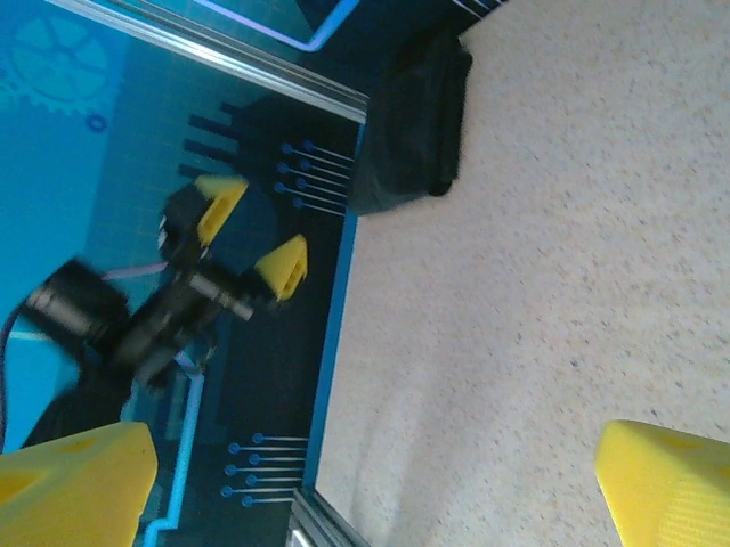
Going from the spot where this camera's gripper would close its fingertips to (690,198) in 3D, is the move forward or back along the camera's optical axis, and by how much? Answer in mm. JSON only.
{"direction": "forward", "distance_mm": 225}

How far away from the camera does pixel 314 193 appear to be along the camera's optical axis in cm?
83.7

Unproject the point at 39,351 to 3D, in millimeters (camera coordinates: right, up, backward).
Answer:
(-457, -103, -617)

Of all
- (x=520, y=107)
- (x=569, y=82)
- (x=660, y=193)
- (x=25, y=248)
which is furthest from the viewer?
(x=25, y=248)

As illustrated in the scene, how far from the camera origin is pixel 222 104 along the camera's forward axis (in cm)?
75.7

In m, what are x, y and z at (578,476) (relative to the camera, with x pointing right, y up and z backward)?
(0.169, -0.159, -0.353)

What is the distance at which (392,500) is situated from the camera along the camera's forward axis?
0.558 metres

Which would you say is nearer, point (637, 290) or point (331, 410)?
point (637, 290)

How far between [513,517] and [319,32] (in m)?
0.685

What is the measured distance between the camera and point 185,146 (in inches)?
28.76

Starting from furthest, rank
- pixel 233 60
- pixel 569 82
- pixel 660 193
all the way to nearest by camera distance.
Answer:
pixel 233 60, pixel 569 82, pixel 660 193

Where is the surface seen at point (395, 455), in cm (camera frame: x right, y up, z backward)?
(3.7, -22.7, -57.1)

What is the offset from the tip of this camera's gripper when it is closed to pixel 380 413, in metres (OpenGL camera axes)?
(0.018, -0.152, -0.524)

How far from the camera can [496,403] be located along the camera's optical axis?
0.440 meters

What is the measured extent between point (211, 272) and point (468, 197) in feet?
1.022

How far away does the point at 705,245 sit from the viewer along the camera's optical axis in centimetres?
30.4

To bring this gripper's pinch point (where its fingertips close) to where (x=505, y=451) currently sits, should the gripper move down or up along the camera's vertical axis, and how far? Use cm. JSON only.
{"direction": "down", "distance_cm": 13.0}

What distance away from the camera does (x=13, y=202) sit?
623mm

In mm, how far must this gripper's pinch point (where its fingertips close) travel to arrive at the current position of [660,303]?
314

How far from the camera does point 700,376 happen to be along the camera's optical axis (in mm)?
293

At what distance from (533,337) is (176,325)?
327 millimetres

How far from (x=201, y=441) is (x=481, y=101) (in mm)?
675

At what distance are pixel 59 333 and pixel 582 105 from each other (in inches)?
20.02

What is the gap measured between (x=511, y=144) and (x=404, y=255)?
0.216m

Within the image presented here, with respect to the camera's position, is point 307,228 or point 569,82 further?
point 307,228

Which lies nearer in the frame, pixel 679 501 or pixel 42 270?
pixel 679 501

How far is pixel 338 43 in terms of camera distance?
69.9cm
